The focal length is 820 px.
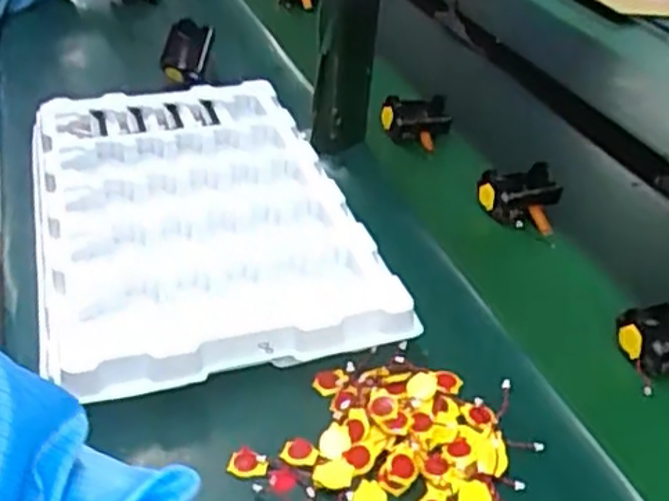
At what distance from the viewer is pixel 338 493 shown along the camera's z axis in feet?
1.62

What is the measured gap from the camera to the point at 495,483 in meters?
0.50

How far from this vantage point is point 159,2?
1.44 m

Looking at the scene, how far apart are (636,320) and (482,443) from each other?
0.18m

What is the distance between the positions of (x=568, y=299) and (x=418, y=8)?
3.026 ft

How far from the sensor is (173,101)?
2.944 ft

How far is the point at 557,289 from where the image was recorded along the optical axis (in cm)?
75.1

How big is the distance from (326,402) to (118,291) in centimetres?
18.8

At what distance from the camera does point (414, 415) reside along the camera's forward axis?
0.54m

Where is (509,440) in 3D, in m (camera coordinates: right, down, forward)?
(0.115, 0.126, 0.537)

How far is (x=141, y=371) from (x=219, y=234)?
20.0 cm

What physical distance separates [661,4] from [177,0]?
2.715ft

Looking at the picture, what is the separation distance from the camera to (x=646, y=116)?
48.74 inches

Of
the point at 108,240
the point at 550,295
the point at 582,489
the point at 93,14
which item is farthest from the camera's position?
the point at 93,14

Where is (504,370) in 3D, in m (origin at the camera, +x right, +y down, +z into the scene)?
(0.121, 0.085, 0.577)

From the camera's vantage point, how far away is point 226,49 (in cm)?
125.5

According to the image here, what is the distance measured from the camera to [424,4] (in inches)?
58.56

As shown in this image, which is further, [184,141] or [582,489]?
[184,141]

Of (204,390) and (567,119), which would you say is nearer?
(204,390)

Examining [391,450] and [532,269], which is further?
[532,269]

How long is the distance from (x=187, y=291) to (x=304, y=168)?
0.653 ft

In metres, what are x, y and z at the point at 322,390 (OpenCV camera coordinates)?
(-0.009, 0.098, 0.571)

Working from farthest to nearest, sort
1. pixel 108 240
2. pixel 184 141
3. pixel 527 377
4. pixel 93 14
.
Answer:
1. pixel 93 14
2. pixel 184 141
3. pixel 108 240
4. pixel 527 377
